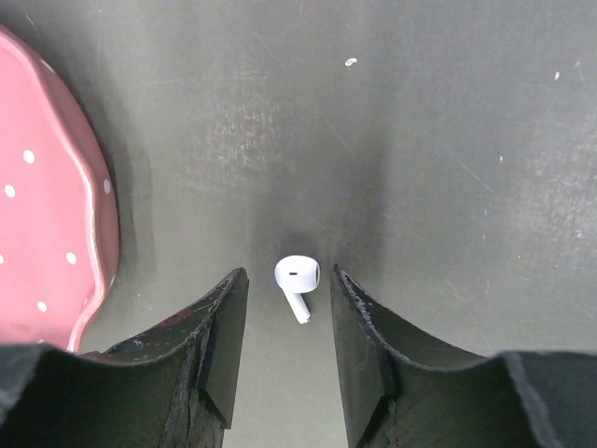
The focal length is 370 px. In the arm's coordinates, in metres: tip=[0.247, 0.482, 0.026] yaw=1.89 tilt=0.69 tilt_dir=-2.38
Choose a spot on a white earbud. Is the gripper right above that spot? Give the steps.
White earbud: pixel (297, 271)
Where the gripper would land: (289, 276)
Error right in the image ≈ 0.003 m
Error up in the image ≈ 0.003 m
Image right, in the arm's axes = (cos(yaw), sin(yaw)) = (cos(1.89), sin(1.89)) = (-0.314, 0.949)
Image up, in the arm's axes = (-sin(yaw), cos(yaw)) = (-0.949, -0.314)
Move = error right * image right + error up * image up = 0.003 * (-0.314, 0.949) + 0.003 * (-0.949, -0.314) = (-0.004, 0.002) m
Target = tip + move = (0.247, 0.482) + (-0.004, 0.002) = (0.243, 0.484) m
Distance to move = sqrt((-0.004)^2 + 0.002^2) = 0.004 m
Lined up (within 0.02 m)? 0.004 < 0.02, so yes
